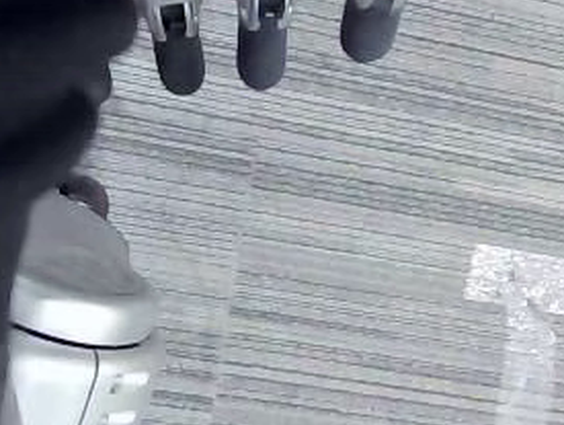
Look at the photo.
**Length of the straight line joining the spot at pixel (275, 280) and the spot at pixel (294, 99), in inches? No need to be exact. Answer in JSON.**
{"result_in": 7}

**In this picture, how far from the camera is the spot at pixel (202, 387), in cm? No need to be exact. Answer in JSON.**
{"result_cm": 65}

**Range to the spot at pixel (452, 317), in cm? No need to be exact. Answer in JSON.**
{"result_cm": 70}

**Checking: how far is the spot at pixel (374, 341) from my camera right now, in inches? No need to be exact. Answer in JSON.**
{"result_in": 27}

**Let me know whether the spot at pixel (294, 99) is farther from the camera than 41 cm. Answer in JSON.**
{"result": true}

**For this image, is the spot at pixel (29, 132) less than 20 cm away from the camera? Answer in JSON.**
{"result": true}

